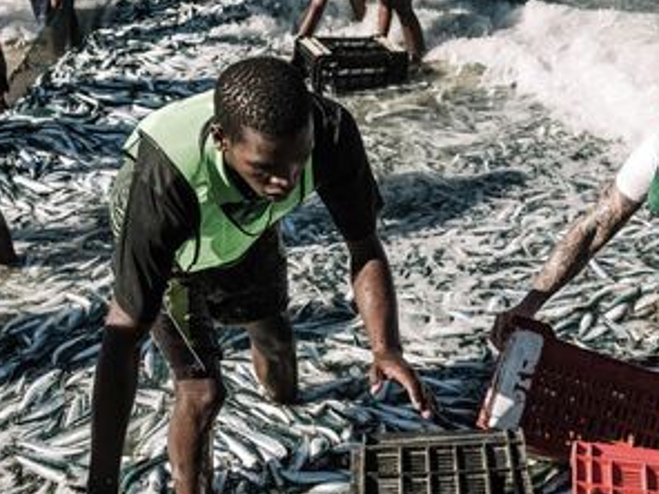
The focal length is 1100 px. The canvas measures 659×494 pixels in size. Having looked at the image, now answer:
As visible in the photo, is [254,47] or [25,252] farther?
[254,47]

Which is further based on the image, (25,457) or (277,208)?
(25,457)

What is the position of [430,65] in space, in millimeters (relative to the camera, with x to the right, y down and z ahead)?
(876, -1569, 9419)

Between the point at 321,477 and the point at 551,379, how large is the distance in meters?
0.97

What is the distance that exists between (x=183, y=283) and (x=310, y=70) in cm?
478

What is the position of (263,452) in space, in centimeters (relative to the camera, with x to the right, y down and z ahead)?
(-25, 81, 449)

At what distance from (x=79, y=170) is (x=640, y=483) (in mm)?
4960

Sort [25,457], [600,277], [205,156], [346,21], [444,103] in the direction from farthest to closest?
[346,21] → [444,103] → [600,277] → [25,457] → [205,156]

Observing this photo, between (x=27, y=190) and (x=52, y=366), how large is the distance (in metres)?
2.04

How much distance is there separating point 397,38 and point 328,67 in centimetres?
130

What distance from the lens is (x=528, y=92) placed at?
8.84 m

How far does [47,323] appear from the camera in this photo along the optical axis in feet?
18.2

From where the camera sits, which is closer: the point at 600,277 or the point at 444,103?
the point at 600,277

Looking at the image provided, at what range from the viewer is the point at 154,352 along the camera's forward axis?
5.27m

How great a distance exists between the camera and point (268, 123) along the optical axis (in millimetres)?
3016

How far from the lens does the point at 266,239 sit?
410 cm

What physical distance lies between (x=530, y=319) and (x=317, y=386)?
4.37 feet

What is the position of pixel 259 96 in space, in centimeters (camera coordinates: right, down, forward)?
(-19, -41, 304)

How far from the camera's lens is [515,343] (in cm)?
395

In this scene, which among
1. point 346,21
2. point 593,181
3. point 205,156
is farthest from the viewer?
point 346,21

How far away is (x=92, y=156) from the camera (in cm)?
740

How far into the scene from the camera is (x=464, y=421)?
4.73 meters

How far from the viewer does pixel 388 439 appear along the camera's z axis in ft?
10.1
